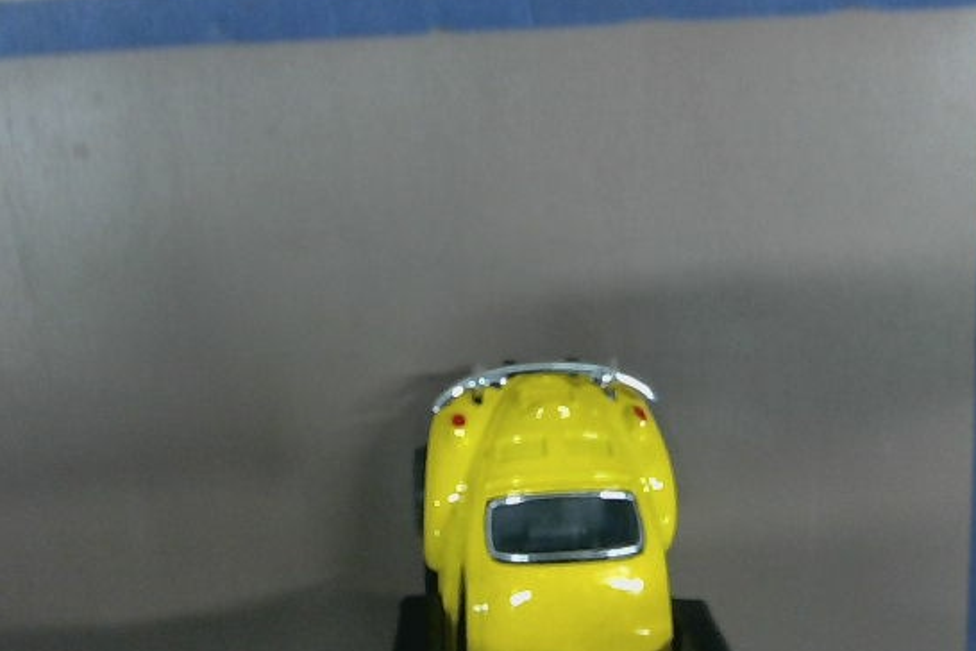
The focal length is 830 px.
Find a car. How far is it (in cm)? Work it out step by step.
Pixel: (547, 473)
Edge pixels: (429, 569), (665, 569)
Span in pixels = 665 - 429 = 236 px
True span ≈ 4.2 cm
Depth = focal length * true span / span in pixels = 830 * 4.2 / 236 = 14.8 cm
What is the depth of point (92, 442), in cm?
16.8
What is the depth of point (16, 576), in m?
0.172
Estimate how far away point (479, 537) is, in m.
0.138
